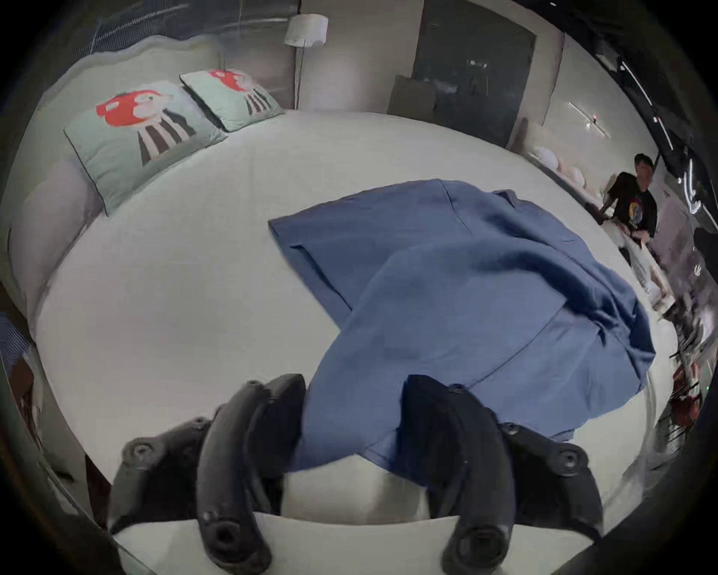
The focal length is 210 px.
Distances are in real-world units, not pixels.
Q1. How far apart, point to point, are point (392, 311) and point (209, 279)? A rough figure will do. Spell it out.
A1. Fifteen centimetres

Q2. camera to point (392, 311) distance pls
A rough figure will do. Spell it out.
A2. Fifteen centimetres

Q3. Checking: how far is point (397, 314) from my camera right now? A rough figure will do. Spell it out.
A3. Fifteen centimetres

